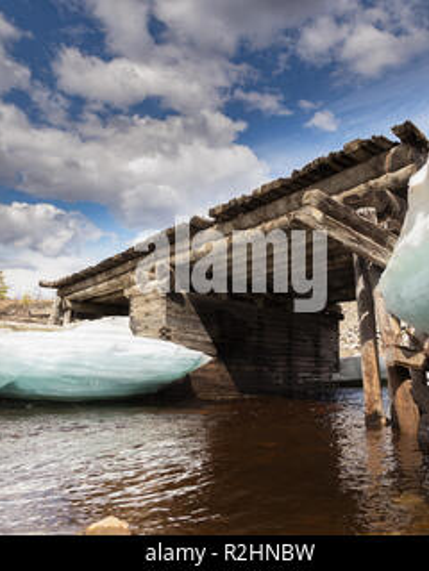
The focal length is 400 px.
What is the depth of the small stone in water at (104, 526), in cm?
164.0
